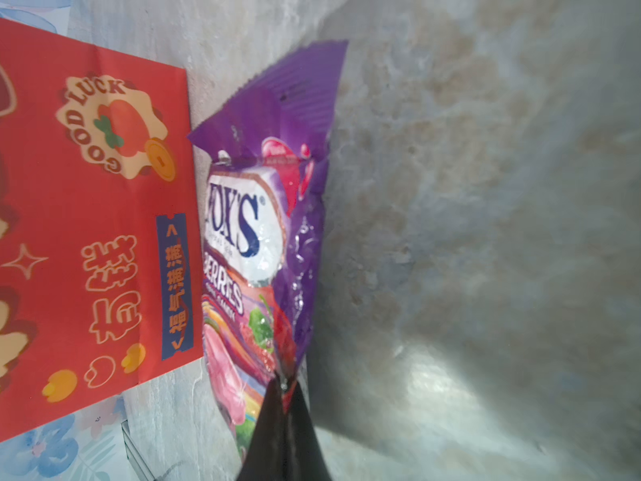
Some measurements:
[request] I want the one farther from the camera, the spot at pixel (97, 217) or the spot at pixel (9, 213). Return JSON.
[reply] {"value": "spot at pixel (97, 217)"}
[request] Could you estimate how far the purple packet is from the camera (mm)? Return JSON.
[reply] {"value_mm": 90}
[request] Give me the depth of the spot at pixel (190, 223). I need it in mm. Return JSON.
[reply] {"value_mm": 179}
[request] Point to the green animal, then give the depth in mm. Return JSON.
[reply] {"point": null, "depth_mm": null}
